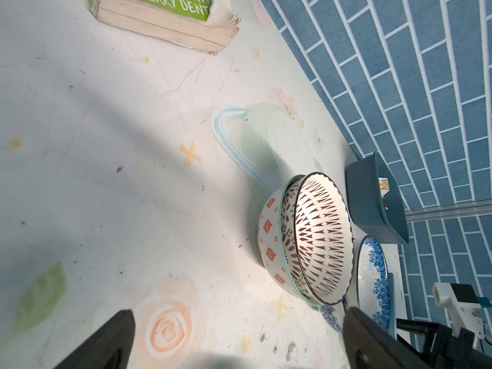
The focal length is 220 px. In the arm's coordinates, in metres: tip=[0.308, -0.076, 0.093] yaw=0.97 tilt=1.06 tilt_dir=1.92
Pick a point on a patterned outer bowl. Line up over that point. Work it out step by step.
Patterned outer bowl: at (322, 228)
Going straight down, the gripper lands at: (150, 295)
Gap right in the picture: about 0.177 m
Gap up in the picture: about 0.056 m
Picture right, in the arm's axes = (cos(yaw), sin(yaw)) = (cos(0.97), sin(0.97)) = (0.565, 0.825)
Picture up, in the arm's axes = (-sin(yaw), cos(yaw)) = (-0.825, 0.565)
Move = gap right * picture right + gap up * picture up = 0.177 * (0.565, 0.825) + 0.056 * (-0.825, 0.565) = (0.054, 0.178) m
New position = tip + move = (0.308, -0.076) + (0.054, 0.178) = (0.362, 0.102) m
Length of the move = sqrt(0.054^2 + 0.178^2) = 0.186 m
Lined up to begin with (within 0.02 m)? 0.186 >= 0.02, so no
